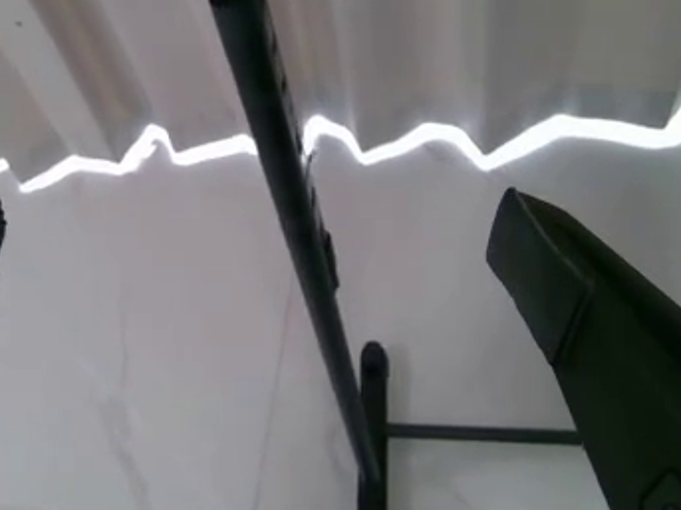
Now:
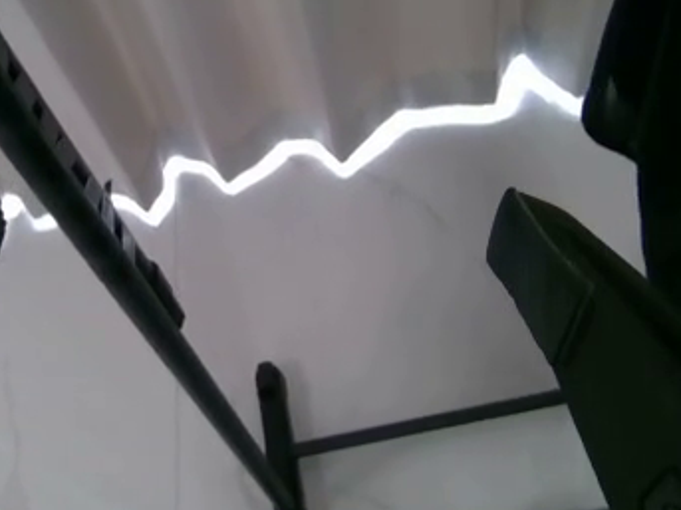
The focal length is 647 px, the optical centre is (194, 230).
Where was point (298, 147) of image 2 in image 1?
[441, 132]
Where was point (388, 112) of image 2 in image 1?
[545, 115]
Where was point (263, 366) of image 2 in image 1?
[370, 344]
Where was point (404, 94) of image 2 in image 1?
[567, 100]
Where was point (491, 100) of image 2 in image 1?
[660, 125]
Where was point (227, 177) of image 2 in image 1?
[364, 147]
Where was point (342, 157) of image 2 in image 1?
[486, 150]
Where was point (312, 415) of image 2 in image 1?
[409, 401]
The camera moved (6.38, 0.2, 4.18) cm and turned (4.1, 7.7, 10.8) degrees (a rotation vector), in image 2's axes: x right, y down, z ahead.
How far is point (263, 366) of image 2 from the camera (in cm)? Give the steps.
Match in image 1: (370, 344)
Lens distortion: small
Corrected for the turn = (370, 344) rotated by (-4.1, -7.7, -10.8) degrees = (304, 362)
Disparity in x = 304 - 263 = 41 px
Pixels from centre = 304 - 194 = 110 px
Depth = (focal length × move right - pixels from centre × move ahead) / disparity = (647 × 6.38 - 110 × 4.18) / 41 = (4127.86 - 459.8) / 41 = 3668.06 / 41 = 89.5 cm
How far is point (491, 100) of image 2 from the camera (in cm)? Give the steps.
Match in image 1: (660, 125)
Lens distortion: too large to triangulate
Depth by eye ≈ 104.2 cm
